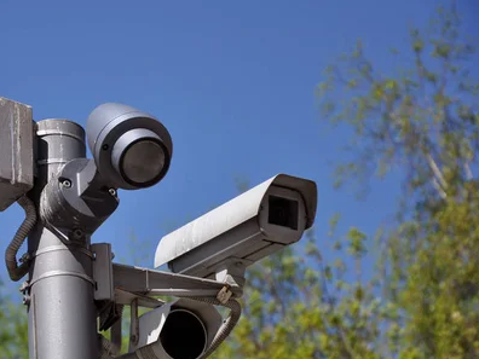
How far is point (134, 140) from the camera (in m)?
2.781
